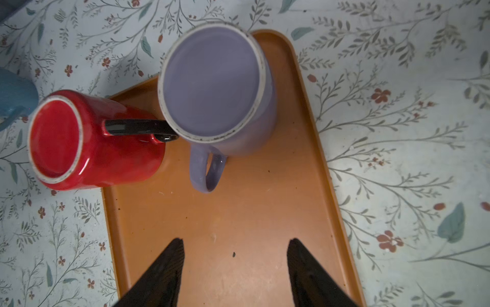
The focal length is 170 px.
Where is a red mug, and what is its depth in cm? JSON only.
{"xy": [96, 142], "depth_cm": 13.9}
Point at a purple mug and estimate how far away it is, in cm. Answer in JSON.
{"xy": [217, 92], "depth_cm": 11.1}
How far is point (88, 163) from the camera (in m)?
0.138
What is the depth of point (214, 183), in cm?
16.9
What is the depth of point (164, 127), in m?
0.171
